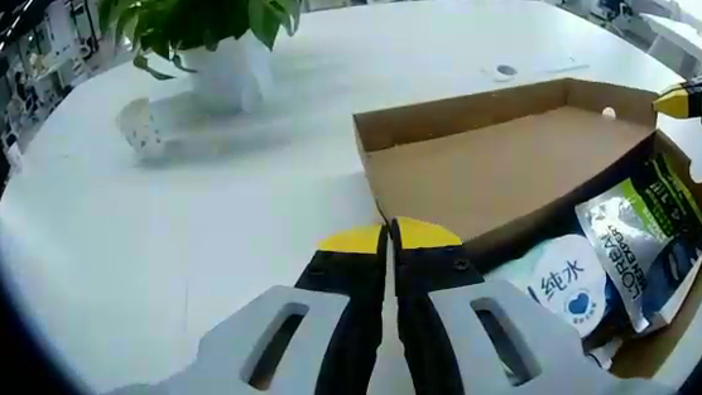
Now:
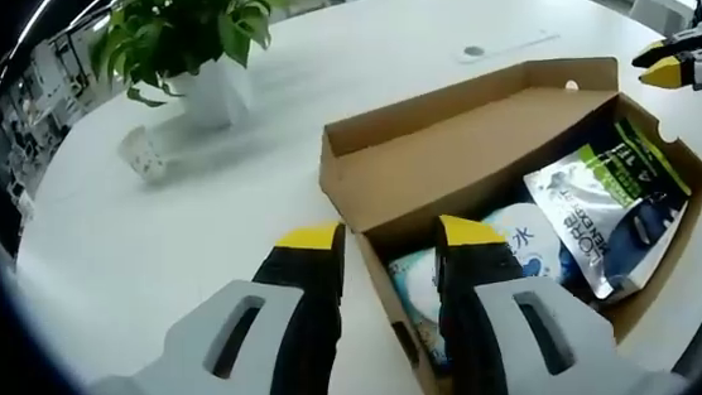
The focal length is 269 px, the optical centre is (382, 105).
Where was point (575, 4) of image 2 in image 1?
[600, 36]
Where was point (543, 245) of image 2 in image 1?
[591, 279]
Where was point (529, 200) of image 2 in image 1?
[579, 231]
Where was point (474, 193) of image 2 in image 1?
[529, 220]
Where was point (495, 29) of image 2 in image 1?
[526, 51]
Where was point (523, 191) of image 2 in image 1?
[573, 221]
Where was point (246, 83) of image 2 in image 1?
[266, 69]
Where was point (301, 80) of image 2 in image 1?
[323, 75]
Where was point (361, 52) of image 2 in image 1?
[389, 55]
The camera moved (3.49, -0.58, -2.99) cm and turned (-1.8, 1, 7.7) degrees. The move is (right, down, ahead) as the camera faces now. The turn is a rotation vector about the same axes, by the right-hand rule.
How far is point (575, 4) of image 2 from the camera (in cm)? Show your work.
Same point in image 1: (600, 36)
Lens distortion: too large to triangulate
Depth by eye: about 68.7 cm
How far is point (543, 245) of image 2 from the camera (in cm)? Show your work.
Same point in image 1: (591, 279)
Lens distortion: too large to triangulate
Depth by eye: about 13.8 cm
